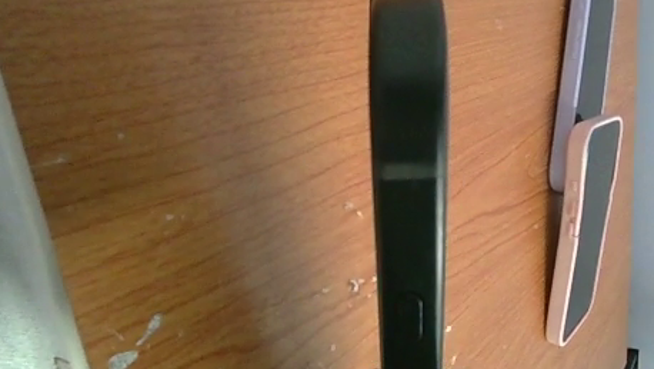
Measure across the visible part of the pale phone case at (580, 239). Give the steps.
Real size ≈ 15.4 cm
Edge pixels: (565, 344), (598, 118)
Size in pixels = √((598 − 565)² + (344 − 118)²) = 228 px
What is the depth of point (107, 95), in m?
0.110
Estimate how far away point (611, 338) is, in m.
0.579
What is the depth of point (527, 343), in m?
0.347
